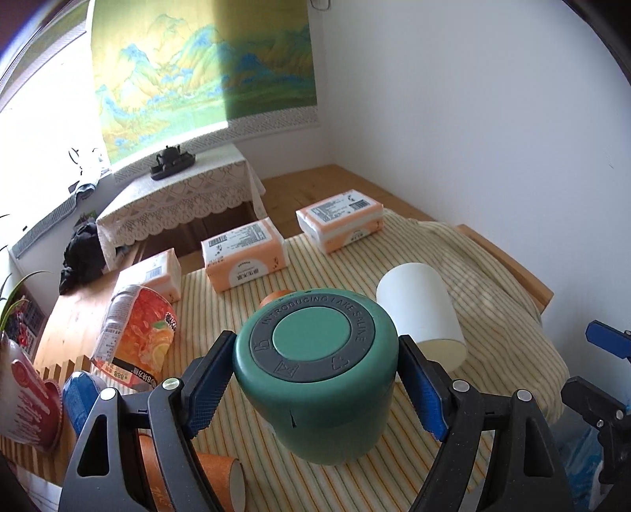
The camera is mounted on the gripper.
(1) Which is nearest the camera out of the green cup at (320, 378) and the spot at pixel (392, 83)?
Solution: the green cup at (320, 378)
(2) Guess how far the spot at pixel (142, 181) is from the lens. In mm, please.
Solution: ~1007mm
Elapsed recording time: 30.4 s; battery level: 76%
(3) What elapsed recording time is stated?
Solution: 30.4 s
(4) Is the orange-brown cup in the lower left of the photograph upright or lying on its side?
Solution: Lying on its side
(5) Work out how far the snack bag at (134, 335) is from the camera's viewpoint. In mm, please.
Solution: ~179mm
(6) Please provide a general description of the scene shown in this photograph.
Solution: A black gripper with blue pads is positioned around a green, rounded container above a striped cloth on a wooden surface. Several boxes, a white cup and a colourful pouch are arranged nearby. In the background, a lace-covered stand holds a small dark object beside a bright window and a painted landscape hanging.
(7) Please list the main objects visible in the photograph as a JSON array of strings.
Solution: ["green container", "white cup", "orange and white boxes", "orange pouch", "brown-orange cup", "striped cloth", "lace-covered stand", "landscape hanging", "black and blue gripper"]
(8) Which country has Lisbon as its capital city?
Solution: Lisbon is the capital city of Portugal.
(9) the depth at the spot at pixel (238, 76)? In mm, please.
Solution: ~1120mm
